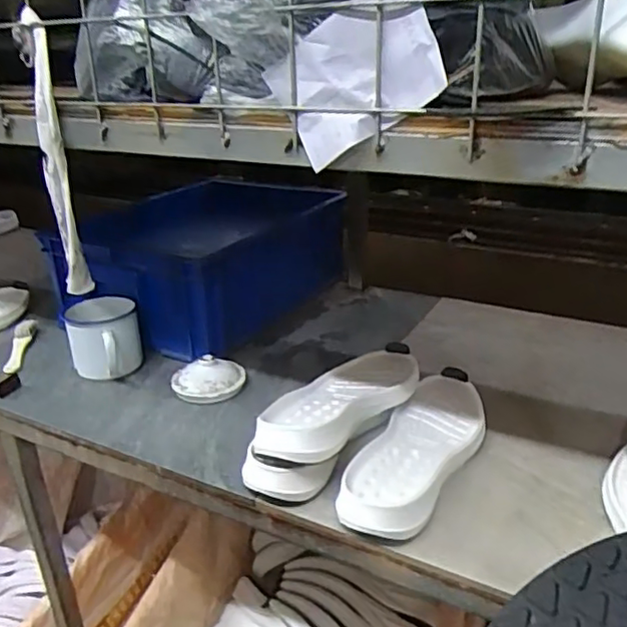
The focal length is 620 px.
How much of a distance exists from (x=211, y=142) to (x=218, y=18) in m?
0.10

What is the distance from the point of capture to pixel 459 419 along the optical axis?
2.481 ft

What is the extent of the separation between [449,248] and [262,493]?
4.630 ft

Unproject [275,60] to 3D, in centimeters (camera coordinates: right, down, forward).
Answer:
(-2.8, -18.9, 46.4)

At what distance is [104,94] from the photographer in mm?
576

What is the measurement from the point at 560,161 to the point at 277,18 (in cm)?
22.8

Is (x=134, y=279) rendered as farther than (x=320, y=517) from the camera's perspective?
Yes

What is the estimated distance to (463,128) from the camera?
41.2cm

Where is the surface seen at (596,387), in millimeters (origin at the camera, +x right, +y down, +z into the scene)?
(391, 102, 857)

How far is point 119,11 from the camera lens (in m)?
0.53

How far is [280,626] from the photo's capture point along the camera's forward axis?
1.02 meters

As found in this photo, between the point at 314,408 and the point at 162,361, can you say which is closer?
the point at 314,408

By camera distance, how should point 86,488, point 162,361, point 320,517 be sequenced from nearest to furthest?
1. point 320,517
2. point 162,361
3. point 86,488

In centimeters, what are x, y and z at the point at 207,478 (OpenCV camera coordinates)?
(-11.9, 18.6, 69.9)

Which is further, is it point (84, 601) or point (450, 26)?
point (84, 601)

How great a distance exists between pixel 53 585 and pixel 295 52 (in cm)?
92.9

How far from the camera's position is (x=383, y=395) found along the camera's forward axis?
29.09 inches

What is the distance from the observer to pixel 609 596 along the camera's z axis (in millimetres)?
242

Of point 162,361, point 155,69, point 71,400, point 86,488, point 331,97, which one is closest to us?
point 331,97

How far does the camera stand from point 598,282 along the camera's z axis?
5.611 ft

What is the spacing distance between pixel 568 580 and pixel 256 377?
2.288 feet

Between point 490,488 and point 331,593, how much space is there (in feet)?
1.61

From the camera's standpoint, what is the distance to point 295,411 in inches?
27.75
